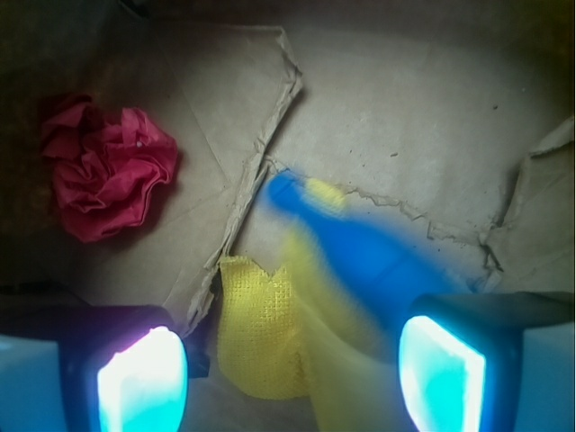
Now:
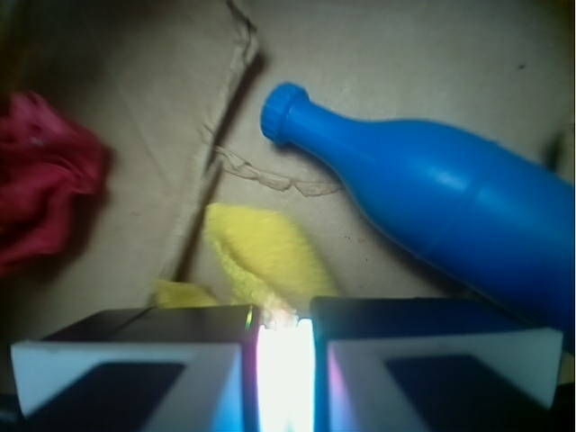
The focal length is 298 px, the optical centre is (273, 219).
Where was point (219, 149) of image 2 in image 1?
[267, 157]
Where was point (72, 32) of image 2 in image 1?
[149, 56]
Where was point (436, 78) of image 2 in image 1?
[430, 114]
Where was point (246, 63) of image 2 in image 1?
[292, 97]
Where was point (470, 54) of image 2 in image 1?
[456, 97]
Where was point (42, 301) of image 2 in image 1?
[121, 264]
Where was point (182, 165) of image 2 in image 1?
[238, 167]
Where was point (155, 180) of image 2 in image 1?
[217, 177]
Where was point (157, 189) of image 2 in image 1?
[218, 183]
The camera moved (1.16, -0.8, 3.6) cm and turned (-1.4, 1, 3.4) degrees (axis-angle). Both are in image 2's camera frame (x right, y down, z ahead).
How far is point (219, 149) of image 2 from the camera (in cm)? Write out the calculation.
In image 1: (267, 157)
Lens distortion: small
Without the rotation = (267, 157) rotated by (1.4, -1, -3.4) degrees = (258, 150)
Disparity in x = 258 - 219 = 39 px
Pixels from centre = 258 - 273 = -15 px
Depth = (focal length * move right - pixels from centre * move ahead) / disparity = (298 * 1.16 - (-15) * 3.6) / 39 = (345.68 - (-54)) / 39 = 399.68 / 39 = 10.2 cm
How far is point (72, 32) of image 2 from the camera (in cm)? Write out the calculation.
In image 1: (149, 56)
Lens distortion: too large to triangulate
Depth by eye: about 11.9 cm
